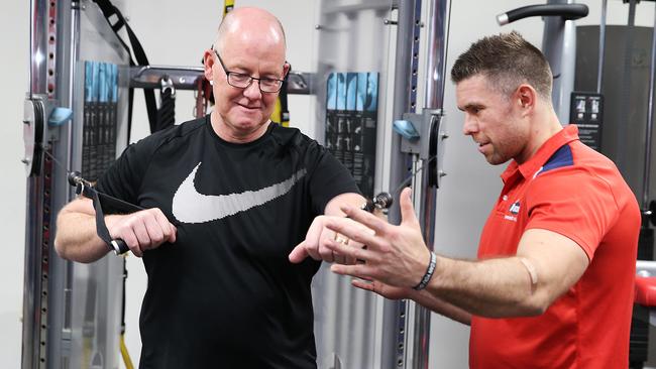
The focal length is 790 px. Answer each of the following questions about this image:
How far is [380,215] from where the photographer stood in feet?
5.74

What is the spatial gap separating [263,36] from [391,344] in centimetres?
124

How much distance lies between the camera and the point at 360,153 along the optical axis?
8.71ft

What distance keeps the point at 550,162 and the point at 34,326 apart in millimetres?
1712

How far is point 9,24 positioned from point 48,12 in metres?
1.32

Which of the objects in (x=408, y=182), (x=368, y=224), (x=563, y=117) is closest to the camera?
(x=368, y=224)

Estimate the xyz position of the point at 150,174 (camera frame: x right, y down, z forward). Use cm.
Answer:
(-41, -2, 180)

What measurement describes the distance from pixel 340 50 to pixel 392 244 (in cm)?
160

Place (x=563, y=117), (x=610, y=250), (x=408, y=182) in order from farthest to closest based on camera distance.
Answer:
(x=563, y=117)
(x=408, y=182)
(x=610, y=250)

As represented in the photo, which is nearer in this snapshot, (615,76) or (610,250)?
(610,250)

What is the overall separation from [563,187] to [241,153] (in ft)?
2.31

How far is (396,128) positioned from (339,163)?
687 millimetres

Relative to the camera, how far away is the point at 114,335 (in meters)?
3.04

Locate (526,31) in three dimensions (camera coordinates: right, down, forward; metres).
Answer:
(0.96, -0.74, 3.80)

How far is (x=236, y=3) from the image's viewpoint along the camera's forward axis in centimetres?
366

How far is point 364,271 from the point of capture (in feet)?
4.02

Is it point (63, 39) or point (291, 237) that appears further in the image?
point (63, 39)

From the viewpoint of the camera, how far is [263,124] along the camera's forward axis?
5.95ft

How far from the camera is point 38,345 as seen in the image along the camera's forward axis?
254cm

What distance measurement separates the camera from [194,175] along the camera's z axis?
177 cm

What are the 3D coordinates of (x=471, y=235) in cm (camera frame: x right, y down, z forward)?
(70, 25, 382)

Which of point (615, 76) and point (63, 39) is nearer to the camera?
point (63, 39)

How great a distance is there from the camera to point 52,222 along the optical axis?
8.18 ft
